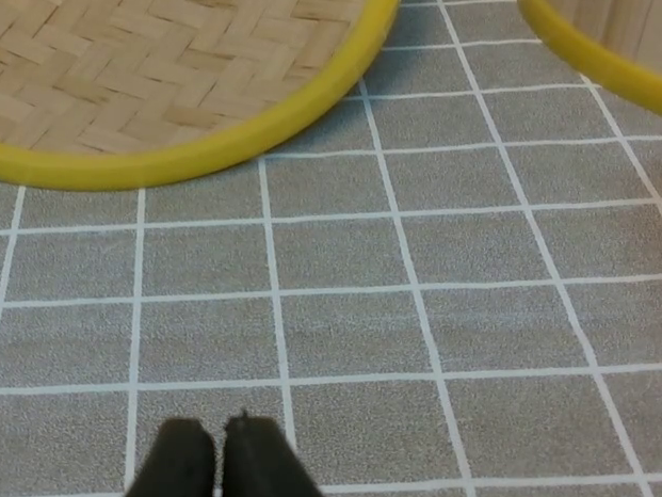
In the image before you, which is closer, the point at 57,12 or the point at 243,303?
the point at 243,303

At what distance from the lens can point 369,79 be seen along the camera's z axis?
0.43 meters

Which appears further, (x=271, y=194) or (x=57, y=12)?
(x=57, y=12)

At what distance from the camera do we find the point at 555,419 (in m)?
0.30

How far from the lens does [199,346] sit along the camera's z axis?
0.31 meters

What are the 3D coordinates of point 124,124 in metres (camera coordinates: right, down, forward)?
(-0.084, -0.051, 0.386)

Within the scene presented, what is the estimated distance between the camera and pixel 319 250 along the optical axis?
1.134 ft

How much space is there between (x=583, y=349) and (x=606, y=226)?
63mm

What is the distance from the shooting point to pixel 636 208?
0.37m

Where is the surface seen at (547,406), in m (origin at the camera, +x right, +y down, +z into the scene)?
(0.064, 0.047, 0.299)

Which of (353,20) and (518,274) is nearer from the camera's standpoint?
(518,274)

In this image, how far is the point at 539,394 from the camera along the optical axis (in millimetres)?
303

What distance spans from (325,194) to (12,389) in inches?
5.55

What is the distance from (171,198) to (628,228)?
0.543ft

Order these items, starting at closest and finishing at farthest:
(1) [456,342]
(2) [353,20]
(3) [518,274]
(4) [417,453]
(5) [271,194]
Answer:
(4) [417,453] → (1) [456,342] → (3) [518,274] → (5) [271,194] → (2) [353,20]

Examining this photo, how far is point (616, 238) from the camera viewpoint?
1.174ft

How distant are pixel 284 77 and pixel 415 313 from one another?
5.04 inches

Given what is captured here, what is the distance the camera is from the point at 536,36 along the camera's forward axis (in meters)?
0.46

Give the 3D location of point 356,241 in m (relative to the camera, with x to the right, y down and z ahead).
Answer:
(0.009, -0.002, 0.350)

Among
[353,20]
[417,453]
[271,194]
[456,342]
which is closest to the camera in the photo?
[417,453]

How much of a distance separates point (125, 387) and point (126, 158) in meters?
0.11

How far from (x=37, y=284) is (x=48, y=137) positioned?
0.08 meters

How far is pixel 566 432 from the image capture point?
0.29m
